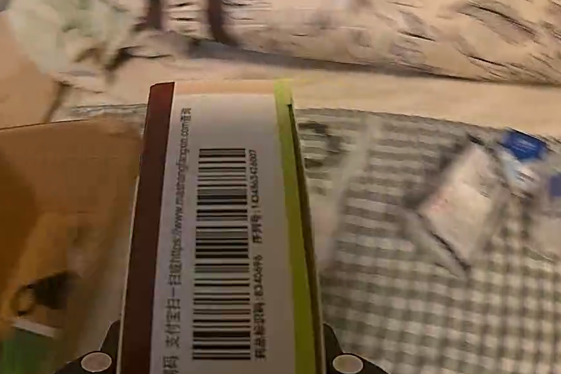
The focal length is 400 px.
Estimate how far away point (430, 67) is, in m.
0.43
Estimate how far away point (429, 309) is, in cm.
29.5
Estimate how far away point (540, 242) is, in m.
0.28
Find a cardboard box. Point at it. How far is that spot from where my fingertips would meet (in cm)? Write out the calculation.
Where the fingertips would meet: pixel (225, 294), depth ≈ 12.9 cm
Cardboard box: pixel (220, 353), depth ≈ 7.7 cm
Forward = object depth - fingertip depth = 7.7 - 12.9 = -5.2 cm
Right of the fingertips ≈ -0.1 cm
Down from the fingertips ≈ -0.2 cm
Distance = √(forward² + right² + down²) = √((-5.2)² + (-0.1)² + (-0.2)²) = 5.2 cm
